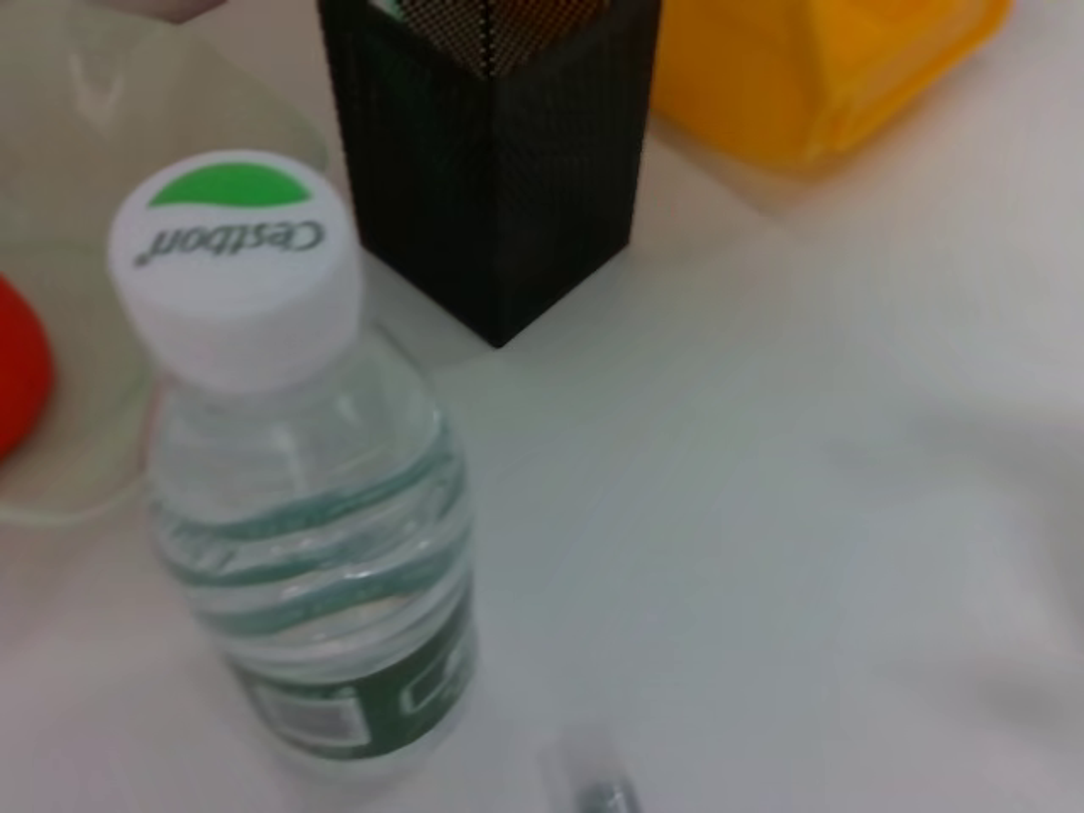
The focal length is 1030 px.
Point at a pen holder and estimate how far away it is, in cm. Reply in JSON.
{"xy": [490, 151], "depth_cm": 27.8}
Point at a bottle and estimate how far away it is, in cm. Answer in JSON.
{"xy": [295, 507], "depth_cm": 16.9}
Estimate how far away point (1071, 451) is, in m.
0.333
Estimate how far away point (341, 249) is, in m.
0.140
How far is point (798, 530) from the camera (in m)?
0.313
